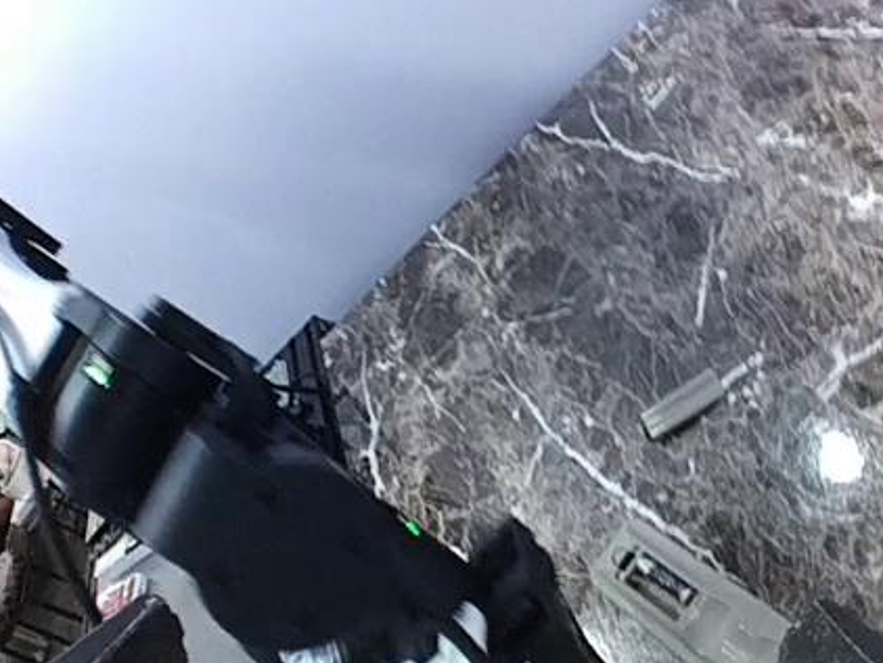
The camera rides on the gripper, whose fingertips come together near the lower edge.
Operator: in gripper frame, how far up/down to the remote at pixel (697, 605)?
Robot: Down 213 millimeters.
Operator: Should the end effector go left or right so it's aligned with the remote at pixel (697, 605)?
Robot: Right.
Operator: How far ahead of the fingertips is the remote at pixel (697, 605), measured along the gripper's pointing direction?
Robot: 175 millimeters.
